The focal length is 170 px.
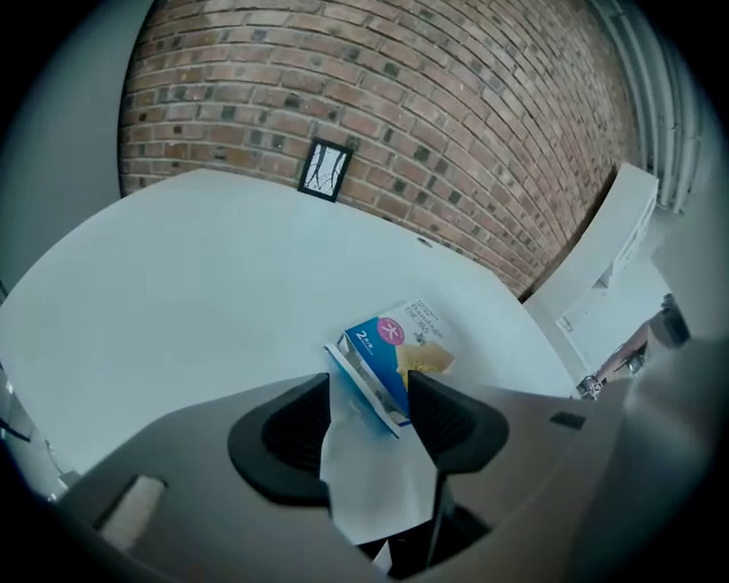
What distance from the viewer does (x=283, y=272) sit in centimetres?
18.9

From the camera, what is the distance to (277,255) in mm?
207

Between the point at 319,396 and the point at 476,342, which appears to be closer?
the point at 319,396

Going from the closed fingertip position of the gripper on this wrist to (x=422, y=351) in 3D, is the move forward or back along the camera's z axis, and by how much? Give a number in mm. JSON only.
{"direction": "forward", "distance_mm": 47}

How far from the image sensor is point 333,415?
0.341ft

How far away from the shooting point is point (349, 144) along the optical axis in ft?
1.26

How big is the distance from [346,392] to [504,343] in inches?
12.93

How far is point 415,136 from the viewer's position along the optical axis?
38.3 centimetres

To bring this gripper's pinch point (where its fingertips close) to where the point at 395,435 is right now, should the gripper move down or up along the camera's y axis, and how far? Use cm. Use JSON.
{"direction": "down", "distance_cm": 5.2}

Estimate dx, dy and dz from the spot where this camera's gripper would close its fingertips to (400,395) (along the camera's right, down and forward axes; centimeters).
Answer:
(1.6, 2.6, 0.5)

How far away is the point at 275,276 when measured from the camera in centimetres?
18.0

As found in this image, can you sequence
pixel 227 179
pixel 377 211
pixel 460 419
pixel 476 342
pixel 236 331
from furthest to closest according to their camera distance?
1. pixel 377 211
2. pixel 227 179
3. pixel 476 342
4. pixel 236 331
5. pixel 460 419

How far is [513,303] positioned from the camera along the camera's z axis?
52.0 cm

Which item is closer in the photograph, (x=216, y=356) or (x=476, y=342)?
(x=216, y=356)

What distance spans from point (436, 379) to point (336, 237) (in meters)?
0.28

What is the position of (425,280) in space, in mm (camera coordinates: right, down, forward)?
(113, -16, 325)

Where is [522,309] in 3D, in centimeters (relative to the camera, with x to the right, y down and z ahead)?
(60.4, 7.9, 53.7)

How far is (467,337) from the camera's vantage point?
0.24 meters

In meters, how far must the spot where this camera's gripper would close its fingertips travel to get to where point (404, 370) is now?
0.04

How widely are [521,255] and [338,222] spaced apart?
959mm

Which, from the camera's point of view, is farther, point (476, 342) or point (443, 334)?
point (476, 342)

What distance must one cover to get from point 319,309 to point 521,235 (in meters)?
0.96

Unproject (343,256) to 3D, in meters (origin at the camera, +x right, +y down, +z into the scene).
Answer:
(-0.038, -0.051, 0.267)

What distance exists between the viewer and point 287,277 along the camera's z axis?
0.19 meters

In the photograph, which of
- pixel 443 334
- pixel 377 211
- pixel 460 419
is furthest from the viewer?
pixel 377 211

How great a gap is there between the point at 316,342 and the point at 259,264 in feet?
0.38

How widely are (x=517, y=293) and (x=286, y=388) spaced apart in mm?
1386
